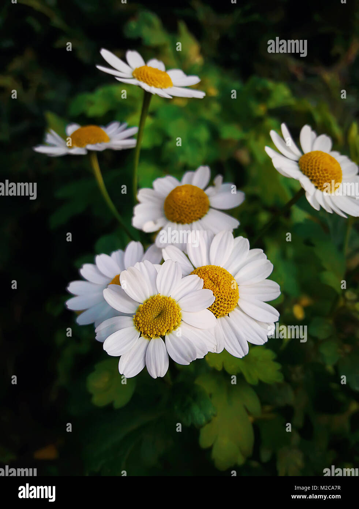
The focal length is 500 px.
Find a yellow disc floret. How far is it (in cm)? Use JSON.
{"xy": [219, 288], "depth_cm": 10.0}
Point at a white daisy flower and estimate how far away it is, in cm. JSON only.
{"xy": [233, 288], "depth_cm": 10.1}
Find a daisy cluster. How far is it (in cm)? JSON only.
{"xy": [189, 242], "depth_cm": 10.5}
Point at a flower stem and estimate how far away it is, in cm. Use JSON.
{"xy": [139, 139], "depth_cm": 12.0}
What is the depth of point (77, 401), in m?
0.144
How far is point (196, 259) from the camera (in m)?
0.105
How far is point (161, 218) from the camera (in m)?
0.119
